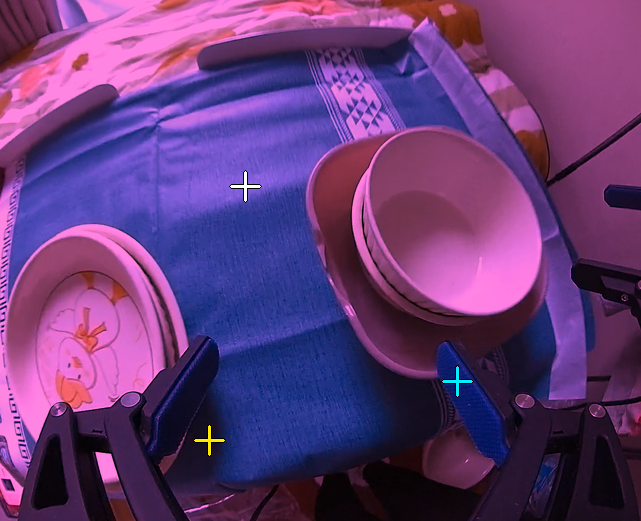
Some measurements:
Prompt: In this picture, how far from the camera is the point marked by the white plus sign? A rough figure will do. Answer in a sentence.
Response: The point marked by the white plus sign lies at roughly 0.22 m from the camera.

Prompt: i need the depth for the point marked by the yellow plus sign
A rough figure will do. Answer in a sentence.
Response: The distance between the camera and the point marked by the yellow plus sign comes out to 0.16 m.

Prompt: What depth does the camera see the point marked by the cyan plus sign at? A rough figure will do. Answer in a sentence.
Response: The point marked by the cyan plus sign sits 0.09 m from the camera.

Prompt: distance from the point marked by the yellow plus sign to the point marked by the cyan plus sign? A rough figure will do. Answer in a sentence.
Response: The point marked by the yellow plus sign and the point marked by the cyan plus sign are 0.17 m apart.

